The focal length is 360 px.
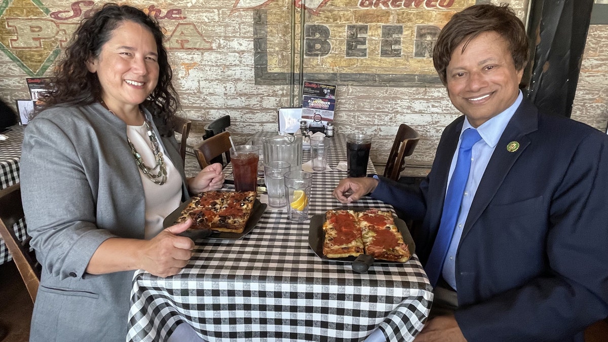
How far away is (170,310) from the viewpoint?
0.97m

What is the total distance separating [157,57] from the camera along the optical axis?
147 cm

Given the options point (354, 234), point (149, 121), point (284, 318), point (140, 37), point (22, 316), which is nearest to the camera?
point (284, 318)

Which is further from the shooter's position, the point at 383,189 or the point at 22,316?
the point at 22,316

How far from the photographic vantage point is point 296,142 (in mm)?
1810

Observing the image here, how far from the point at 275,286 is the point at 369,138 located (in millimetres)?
1196

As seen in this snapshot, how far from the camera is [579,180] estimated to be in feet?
3.22

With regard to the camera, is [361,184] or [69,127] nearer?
[69,127]

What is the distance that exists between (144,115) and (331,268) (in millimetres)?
1077

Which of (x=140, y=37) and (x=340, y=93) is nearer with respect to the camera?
(x=140, y=37)

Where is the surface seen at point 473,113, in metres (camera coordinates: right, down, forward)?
(0.58, -0.20, 1.22)

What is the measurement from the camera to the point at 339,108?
3027 millimetres

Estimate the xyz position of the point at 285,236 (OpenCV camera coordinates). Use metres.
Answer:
(-0.06, 0.21, 1.13)

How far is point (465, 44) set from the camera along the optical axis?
117 cm

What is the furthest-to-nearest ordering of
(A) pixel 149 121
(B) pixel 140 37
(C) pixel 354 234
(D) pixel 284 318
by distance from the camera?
(A) pixel 149 121 → (B) pixel 140 37 → (C) pixel 354 234 → (D) pixel 284 318

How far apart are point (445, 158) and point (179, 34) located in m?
2.44

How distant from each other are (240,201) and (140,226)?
13.6 inches

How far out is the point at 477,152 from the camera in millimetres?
1260

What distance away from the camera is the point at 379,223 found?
114 cm

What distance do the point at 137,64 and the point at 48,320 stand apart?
2.89 feet

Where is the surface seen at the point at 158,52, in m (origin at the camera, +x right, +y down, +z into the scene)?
(-0.62, -0.50, 1.53)

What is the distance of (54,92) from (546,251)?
170cm

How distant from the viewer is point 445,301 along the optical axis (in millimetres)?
1320
